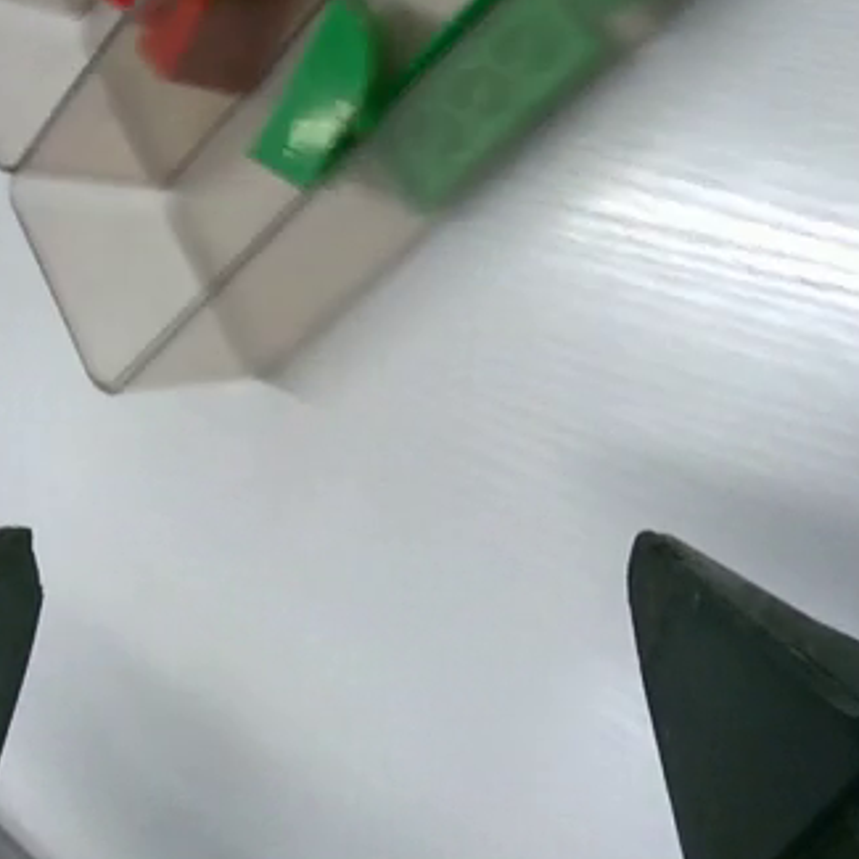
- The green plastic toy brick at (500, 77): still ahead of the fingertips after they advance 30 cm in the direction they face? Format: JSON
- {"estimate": false}
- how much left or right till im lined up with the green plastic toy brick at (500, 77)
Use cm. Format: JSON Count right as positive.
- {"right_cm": 3.9}
